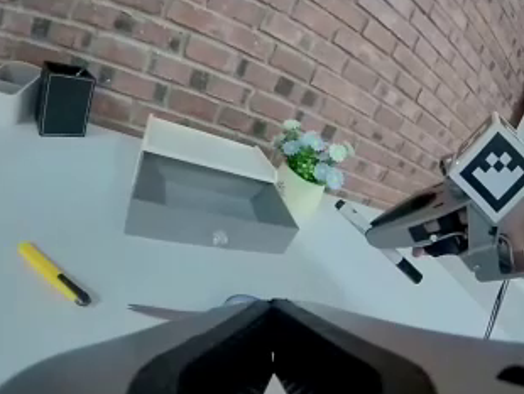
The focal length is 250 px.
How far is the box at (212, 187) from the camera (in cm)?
41.7
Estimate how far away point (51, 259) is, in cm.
20.7
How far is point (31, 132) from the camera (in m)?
0.36
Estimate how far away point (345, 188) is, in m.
0.81
